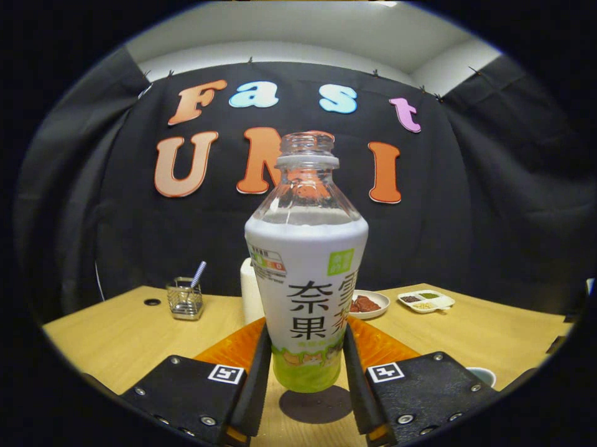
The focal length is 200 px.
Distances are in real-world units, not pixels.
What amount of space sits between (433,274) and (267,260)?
0.997 meters

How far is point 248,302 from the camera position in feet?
1.206

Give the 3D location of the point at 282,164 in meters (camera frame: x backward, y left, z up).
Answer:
(-0.093, 0.008, 0.033)

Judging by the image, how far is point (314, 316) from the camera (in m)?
0.089

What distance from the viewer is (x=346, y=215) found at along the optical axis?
8.5 centimetres

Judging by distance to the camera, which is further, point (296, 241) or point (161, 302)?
point (161, 302)

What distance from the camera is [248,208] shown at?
68.3cm

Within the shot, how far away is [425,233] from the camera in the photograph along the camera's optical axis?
2.619ft

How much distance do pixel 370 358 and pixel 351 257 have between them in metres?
0.065

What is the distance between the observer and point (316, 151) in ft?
0.299

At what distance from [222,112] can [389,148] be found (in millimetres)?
764

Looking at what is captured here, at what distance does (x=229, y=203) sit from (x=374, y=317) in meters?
0.604

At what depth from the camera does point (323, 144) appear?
0.092m

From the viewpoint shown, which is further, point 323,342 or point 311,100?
point 311,100

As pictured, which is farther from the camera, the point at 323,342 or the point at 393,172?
the point at 393,172

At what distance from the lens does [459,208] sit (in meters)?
0.850

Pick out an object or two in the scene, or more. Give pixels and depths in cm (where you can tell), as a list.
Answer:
- white roll (249, 292): 36.8 cm
- bottle (306, 292): 8.4 cm
- divided tray (426, 301): 46.4 cm
- cup (482, 374)
- table (121, 338)
- small wire holder (185, 299)

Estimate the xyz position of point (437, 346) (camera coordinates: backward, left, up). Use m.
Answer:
(-0.248, -0.264, -0.269)
